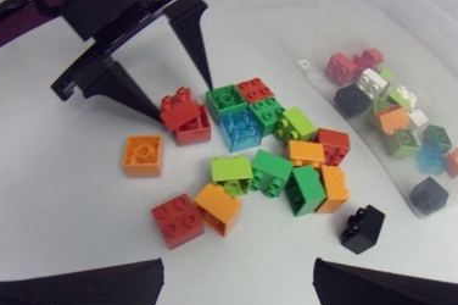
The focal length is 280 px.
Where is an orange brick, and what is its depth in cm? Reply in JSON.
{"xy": [219, 206], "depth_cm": 20.1}
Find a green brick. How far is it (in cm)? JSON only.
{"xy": [271, 166], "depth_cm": 22.1}
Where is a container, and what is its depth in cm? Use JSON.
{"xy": [454, 64], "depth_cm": 13.9}
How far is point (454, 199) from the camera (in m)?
0.196
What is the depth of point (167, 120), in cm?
22.8
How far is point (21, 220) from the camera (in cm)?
20.4
